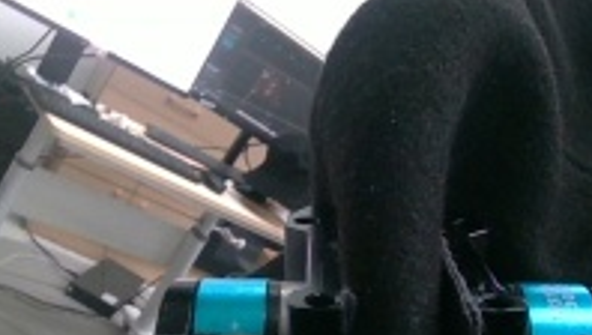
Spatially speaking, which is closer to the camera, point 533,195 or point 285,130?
point 533,195

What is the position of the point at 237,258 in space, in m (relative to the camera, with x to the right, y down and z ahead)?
(-0.194, 0.309, 2.175)

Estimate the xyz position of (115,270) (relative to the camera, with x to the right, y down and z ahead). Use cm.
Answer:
(-70.0, 40.4, 252.0)

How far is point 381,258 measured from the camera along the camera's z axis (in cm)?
8.5

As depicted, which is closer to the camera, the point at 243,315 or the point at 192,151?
the point at 243,315

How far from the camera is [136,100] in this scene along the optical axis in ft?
8.395

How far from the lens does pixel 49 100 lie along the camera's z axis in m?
1.469

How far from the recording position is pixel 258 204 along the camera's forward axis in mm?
1887

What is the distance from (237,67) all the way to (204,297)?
1.911 m

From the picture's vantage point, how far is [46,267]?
91.51 inches

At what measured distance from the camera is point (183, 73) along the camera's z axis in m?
1.826

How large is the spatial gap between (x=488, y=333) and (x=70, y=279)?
2.441 m

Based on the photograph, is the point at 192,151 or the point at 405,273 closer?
the point at 405,273

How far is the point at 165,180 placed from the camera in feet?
4.950

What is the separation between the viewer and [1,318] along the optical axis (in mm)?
1830

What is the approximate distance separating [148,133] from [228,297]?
1879mm

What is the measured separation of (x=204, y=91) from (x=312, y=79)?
0.339 meters

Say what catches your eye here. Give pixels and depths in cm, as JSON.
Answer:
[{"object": "black fabric", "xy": [518, 174], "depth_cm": 11.0}]
